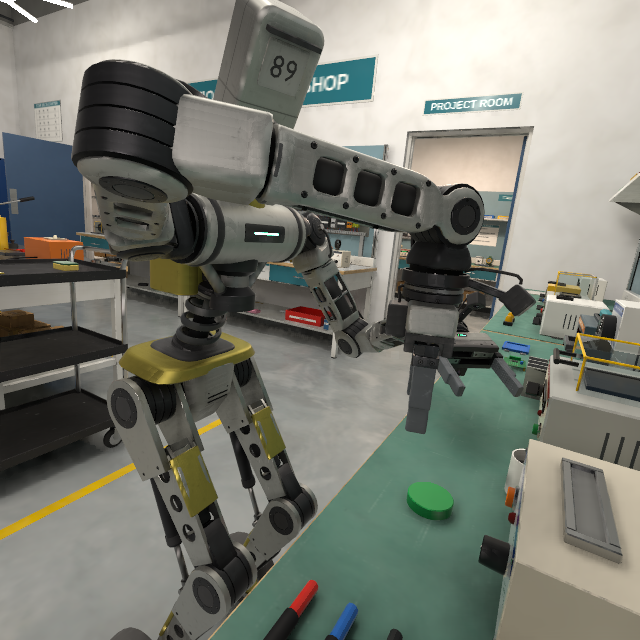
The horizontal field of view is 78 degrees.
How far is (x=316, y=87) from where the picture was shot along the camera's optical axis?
13.110ft

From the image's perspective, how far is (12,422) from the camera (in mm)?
1775

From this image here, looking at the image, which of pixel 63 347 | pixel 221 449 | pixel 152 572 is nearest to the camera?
pixel 152 572

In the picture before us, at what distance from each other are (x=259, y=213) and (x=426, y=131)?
339.8cm

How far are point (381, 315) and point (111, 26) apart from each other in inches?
215.94

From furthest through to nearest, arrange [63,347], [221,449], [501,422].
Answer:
1. [221,449]
2. [63,347]
3. [501,422]

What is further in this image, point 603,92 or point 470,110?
point 470,110

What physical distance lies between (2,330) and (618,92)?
14.576 feet

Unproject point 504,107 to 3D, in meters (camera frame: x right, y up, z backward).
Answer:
(1.509, 1.738, -3.202)

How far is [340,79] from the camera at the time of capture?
3856 mm

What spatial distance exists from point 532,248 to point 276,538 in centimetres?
317.8

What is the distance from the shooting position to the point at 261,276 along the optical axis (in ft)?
12.490

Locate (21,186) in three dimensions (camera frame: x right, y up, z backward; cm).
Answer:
(-432.1, 193.3, -566.6)

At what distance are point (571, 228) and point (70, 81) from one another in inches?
282.11

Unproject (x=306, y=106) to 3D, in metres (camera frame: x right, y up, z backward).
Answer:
(-0.141, 2.228, -4.085)

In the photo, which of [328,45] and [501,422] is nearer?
[501,422]

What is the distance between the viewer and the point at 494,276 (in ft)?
18.933

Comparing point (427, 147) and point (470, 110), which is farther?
point (427, 147)

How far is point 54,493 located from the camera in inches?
61.92

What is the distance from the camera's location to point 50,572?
123.3 centimetres

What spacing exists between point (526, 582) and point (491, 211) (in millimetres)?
6828

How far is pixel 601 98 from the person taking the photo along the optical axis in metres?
2.889

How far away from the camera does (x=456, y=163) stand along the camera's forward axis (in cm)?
648.8
